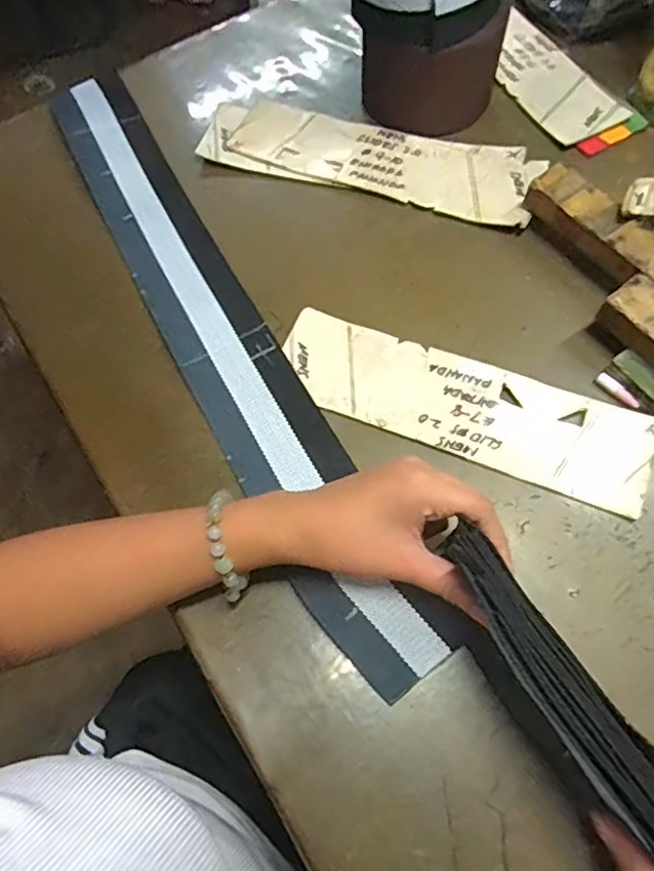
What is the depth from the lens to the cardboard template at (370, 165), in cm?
51.8
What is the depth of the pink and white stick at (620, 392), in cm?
41.3
